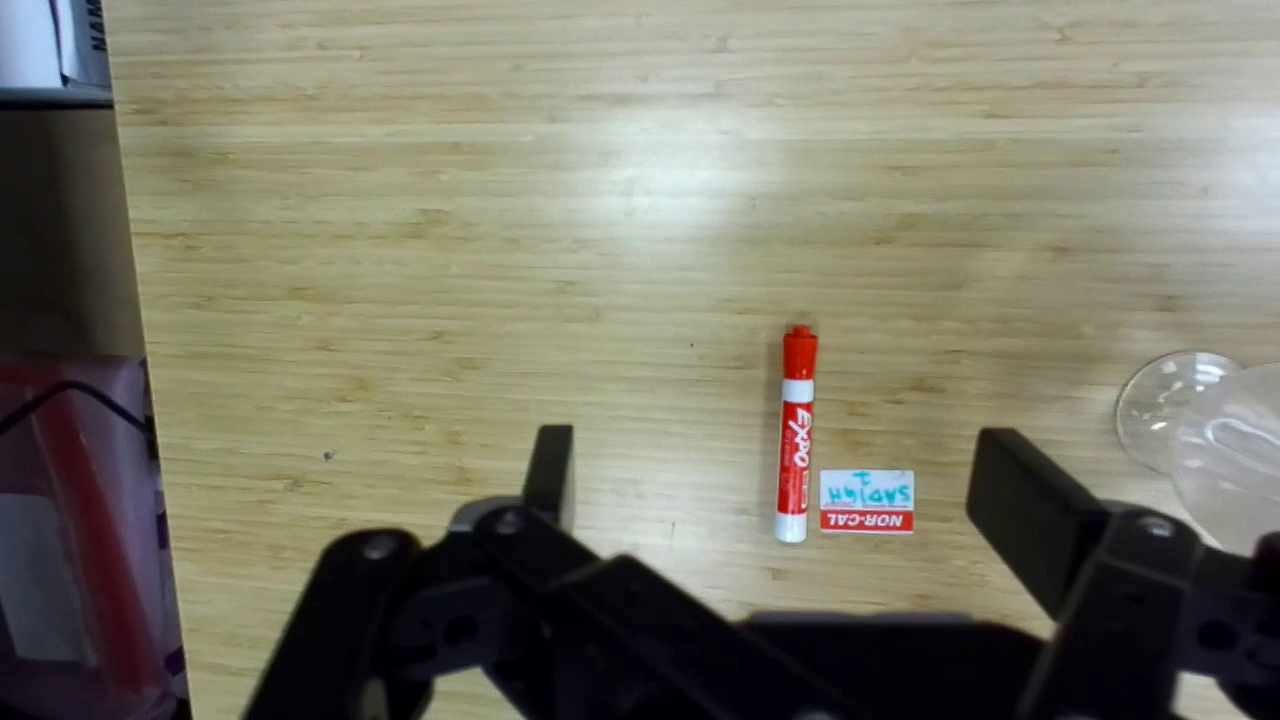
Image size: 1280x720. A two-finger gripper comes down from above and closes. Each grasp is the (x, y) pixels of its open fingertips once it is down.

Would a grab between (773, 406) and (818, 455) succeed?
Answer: No

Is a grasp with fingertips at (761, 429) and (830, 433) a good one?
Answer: Yes

